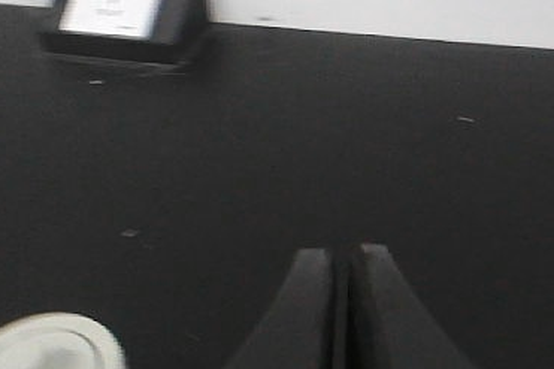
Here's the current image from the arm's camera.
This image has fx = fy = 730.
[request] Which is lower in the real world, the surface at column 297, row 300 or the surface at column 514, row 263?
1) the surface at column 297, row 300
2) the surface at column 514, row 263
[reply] 2
